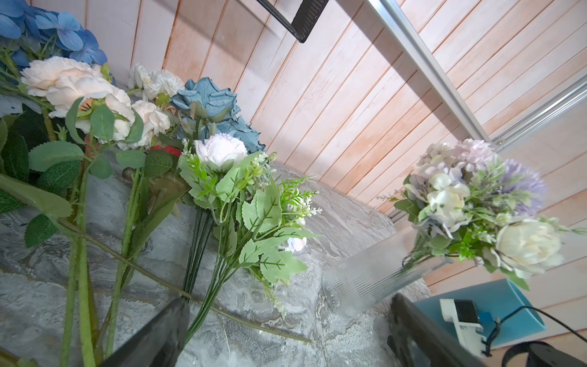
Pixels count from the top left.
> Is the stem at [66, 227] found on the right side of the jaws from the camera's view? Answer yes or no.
no
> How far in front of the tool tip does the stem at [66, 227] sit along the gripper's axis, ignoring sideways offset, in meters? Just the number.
0.097
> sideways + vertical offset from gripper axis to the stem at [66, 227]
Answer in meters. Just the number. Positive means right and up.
(-0.204, -0.027)
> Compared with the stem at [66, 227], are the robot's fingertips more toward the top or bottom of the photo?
bottom
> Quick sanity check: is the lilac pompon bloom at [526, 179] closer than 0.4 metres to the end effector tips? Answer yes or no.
yes
